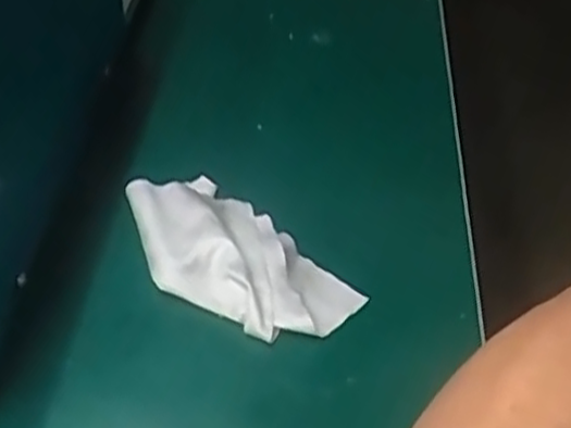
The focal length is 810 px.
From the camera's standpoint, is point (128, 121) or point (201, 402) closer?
point (201, 402)

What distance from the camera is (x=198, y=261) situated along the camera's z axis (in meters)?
0.40

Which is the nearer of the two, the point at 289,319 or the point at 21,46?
the point at 289,319

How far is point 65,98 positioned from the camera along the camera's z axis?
0.48 metres

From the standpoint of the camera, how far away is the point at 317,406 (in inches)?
14.15

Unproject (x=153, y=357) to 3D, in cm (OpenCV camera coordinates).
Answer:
(-6.1, 6.7, 37.4)

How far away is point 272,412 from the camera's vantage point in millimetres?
356

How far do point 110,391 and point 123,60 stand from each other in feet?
0.77

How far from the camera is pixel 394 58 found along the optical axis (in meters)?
0.55

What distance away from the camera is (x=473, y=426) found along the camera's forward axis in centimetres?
27.7

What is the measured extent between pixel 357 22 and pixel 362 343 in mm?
286

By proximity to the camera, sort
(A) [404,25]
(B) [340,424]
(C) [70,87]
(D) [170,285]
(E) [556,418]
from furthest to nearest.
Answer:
(A) [404,25]
(C) [70,87]
(D) [170,285]
(B) [340,424]
(E) [556,418]

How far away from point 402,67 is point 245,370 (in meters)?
0.26

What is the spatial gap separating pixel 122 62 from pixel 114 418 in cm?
24.6

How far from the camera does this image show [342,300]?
398 mm

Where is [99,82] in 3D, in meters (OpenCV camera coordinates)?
(-0.113, -0.080, 0.489)

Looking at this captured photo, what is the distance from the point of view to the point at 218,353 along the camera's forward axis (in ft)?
1.23

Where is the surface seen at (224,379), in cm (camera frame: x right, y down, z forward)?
(-2.8, 7.5, 36.6)

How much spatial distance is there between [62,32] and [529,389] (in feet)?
1.12

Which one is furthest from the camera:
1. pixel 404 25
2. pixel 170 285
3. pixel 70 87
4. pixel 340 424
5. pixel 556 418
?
pixel 404 25

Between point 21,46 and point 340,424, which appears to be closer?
point 340,424

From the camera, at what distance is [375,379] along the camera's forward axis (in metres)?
0.36

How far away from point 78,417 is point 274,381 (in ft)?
0.28
